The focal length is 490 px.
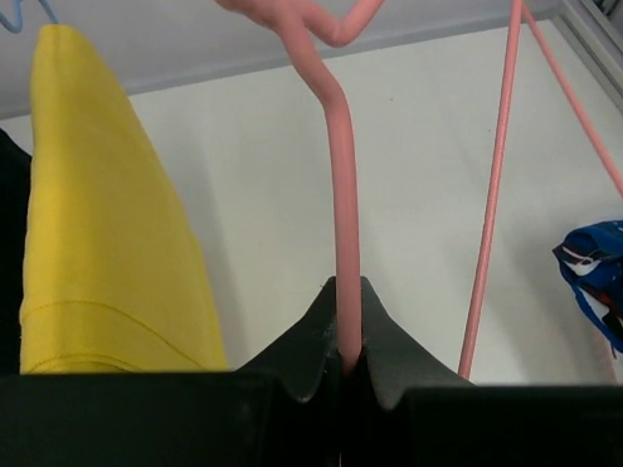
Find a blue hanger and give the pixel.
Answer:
[18, 18]

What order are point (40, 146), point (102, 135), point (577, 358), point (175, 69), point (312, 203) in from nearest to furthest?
point (40, 146) → point (102, 135) → point (577, 358) → point (312, 203) → point (175, 69)

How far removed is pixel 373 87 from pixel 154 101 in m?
0.288

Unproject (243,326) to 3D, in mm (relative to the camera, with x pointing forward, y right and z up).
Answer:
(524, -71, -98)

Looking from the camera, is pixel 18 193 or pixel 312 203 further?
pixel 312 203

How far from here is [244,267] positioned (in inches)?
21.71

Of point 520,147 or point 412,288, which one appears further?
point 520,147

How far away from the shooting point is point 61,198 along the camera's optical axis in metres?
0.253

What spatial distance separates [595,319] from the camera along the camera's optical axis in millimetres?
386

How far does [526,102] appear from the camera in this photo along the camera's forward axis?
627 mm

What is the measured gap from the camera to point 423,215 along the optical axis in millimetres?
566

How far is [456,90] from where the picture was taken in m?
0.639

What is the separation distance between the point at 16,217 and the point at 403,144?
0.428m

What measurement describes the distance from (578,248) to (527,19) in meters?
0.442

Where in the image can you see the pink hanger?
(340, 175)

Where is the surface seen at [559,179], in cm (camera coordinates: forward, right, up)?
(57.8, 30.3, 6.6)

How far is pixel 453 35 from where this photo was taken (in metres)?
0.681

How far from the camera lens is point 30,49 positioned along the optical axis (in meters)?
0.591

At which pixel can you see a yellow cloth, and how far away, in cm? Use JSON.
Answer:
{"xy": [102, 237], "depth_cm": 26.1}

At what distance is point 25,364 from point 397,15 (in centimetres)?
61.7
